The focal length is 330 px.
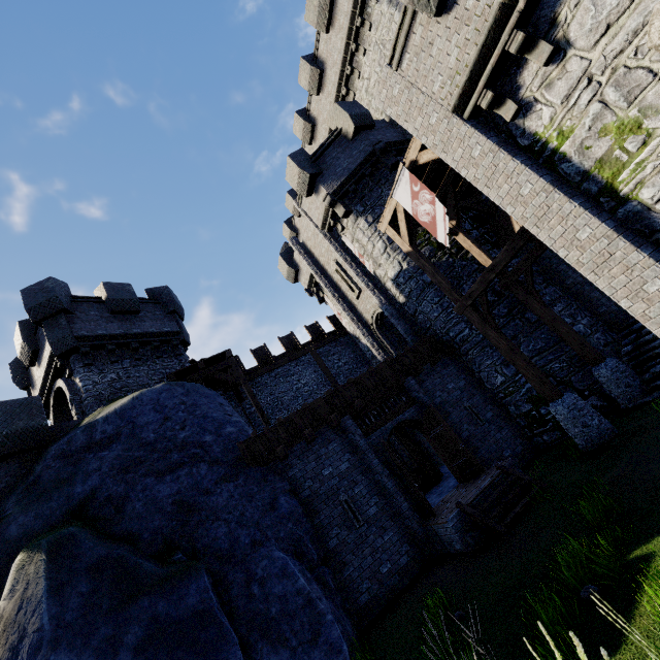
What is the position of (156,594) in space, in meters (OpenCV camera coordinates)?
(-3.42, 5.21, 6.50)

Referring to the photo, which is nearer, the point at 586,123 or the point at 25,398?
the point at 586,123

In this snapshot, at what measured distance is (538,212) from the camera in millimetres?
7105

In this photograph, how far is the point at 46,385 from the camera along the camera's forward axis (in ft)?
49.8

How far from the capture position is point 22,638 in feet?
18.4

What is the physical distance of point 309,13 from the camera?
17766mm

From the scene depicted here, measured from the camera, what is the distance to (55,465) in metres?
9.89

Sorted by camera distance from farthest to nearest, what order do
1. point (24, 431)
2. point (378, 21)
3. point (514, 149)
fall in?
point (378, 21) → point (24, 431) → point (514, 149)

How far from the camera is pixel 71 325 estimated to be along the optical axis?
14.5 m

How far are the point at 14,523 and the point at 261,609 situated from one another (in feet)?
22.2

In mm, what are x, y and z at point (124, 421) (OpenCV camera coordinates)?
(-6760, 2999, 10844)

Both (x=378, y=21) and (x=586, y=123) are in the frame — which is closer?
(x=586, y=123)

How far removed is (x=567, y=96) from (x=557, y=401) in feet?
24.6

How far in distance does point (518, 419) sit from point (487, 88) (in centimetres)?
1099

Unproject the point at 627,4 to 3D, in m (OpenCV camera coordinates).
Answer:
(4.83, -5.28, 5.36)

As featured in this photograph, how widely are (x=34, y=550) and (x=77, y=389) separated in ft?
27.8

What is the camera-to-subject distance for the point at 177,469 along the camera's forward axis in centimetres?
930

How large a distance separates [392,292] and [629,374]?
9.09 meters

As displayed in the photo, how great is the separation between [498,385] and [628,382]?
3.82 m

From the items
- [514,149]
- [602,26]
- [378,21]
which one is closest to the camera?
[602,26]

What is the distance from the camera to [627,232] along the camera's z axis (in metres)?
6.20

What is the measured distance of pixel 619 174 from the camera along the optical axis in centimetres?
620

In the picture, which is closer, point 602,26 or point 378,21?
point 602,26
